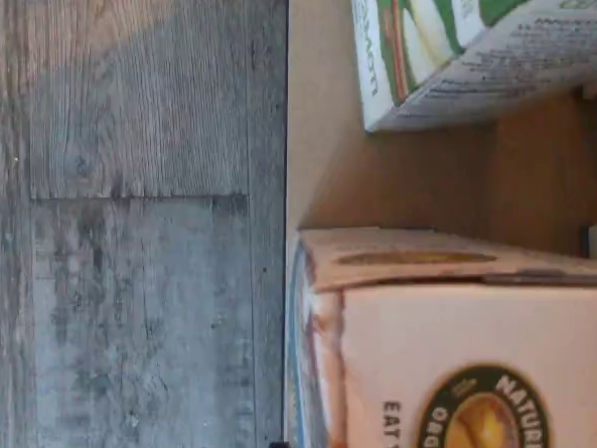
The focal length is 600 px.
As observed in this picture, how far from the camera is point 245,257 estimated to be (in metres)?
0.374

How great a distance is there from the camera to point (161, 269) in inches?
14.72

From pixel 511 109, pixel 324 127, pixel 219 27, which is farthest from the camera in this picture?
pixel 219 27

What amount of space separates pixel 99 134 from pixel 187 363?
151 mm

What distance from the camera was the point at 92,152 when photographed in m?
0.373

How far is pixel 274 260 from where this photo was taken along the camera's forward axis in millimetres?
375

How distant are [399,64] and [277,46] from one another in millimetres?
191

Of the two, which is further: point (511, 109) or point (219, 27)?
point (219, 27)

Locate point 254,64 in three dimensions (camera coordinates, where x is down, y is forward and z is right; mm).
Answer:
(-97, 373, -27)

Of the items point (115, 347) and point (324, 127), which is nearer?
point (324, 127)

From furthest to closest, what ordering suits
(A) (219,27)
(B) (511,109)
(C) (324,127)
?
1. (A) (219,27)
2. (C) (324,127)
3. (B) (511,109)

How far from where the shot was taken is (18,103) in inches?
14.67

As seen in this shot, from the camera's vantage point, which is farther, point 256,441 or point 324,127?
point 256,441

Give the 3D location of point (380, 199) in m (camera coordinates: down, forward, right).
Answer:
(-0.012, 0.294, 0.040)

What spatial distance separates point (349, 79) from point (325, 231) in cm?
7.7

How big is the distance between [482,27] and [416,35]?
49mm

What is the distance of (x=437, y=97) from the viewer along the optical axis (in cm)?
19.4

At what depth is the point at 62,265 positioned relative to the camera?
37.3 centimetres

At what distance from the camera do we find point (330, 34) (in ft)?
0.961

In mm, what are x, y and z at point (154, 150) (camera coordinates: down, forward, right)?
(-45, 373, -88)

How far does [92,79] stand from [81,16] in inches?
1.50

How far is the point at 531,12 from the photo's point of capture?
11.3cm

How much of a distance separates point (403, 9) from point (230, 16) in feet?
0.701
